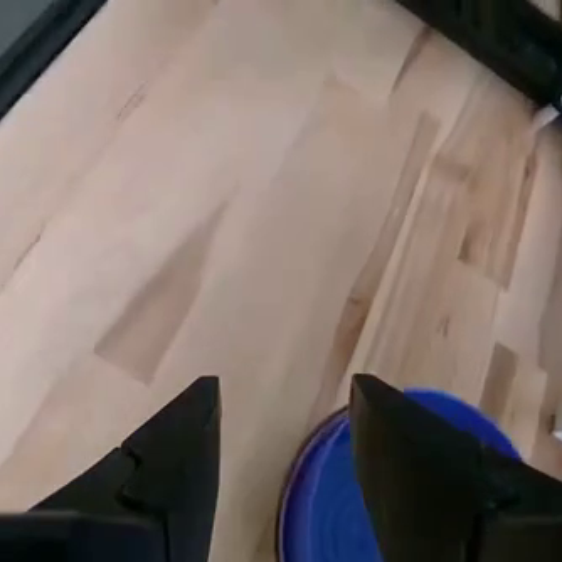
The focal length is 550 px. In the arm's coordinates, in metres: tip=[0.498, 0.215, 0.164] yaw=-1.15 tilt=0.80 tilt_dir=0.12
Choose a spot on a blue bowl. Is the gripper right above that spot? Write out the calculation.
Blue bowl: pixel (327, 547)
Where the gripper would land: (157, 472)
Error right in the image: about 0.071 m
Error up in the image: about -0.032 m
Image right, in the arm's axes = (cos(yaw), sin(yaw)) = (cos(-1.15), sin(-1.15)) = (0.408, -0.913)
Image up, in the arm's axes = (-sin(yaw), cos(yaw)) = (0.913, 0.408)
Move = error right * image right + error up * image up = 0.071 * (0.408, -0.913) + (-0.032) * (0.913, 0.408) = (0.000, -0.078) m
Target = tip + move = (0.498, 0.215) + (0.000, -0.078) = (0.498, 0.137) m
Distance to move = sqrt(0.000^2 + (-0.078)^2) = 0.078 m
Lined up (within 0.02 m)? 0.078 >= 0.02, so no
